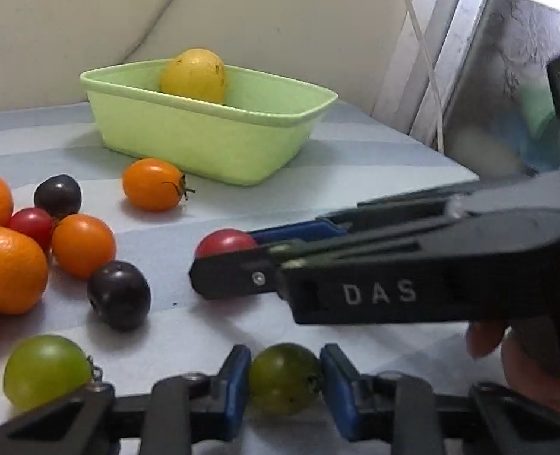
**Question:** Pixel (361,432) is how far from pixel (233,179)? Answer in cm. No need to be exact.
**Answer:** 22

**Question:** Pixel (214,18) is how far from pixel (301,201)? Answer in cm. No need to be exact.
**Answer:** 27

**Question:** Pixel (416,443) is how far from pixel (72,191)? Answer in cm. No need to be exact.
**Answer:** 21

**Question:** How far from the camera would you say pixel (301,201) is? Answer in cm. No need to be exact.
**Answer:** 30

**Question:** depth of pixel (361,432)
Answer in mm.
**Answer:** 101

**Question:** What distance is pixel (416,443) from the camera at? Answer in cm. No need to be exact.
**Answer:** 7

